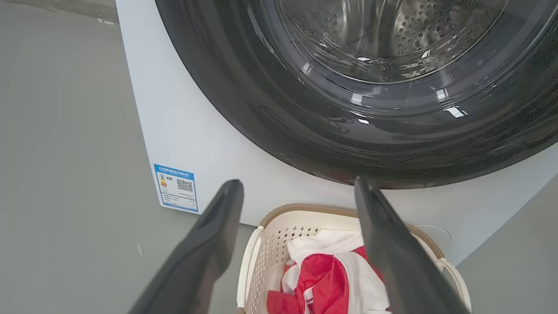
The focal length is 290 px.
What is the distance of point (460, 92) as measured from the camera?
328 millimetres

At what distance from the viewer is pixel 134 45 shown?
376 mm

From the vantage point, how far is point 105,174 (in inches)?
25.90

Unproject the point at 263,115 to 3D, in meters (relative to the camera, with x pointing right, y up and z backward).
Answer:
(-0.017, 0.050, -0.356)

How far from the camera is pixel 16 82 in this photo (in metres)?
0.857

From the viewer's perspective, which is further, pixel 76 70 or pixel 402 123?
pixel 76 70

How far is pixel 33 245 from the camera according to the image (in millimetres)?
525

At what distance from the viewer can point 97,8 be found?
3.762ft

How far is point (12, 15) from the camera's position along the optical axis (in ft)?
3.746

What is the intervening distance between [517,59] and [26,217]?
0.807 m

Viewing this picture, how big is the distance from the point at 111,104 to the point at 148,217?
413mm

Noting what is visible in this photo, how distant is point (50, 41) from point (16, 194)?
705mm

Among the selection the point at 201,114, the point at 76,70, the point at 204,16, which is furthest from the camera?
the point at 76,70

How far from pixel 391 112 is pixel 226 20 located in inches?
8.88

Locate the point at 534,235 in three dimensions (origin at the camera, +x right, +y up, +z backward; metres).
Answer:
(0.678, -0.210, -0.674)

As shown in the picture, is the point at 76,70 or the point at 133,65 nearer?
the point at 133,65

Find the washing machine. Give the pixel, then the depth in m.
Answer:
(179,126), 0.443 m

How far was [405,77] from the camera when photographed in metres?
0.341
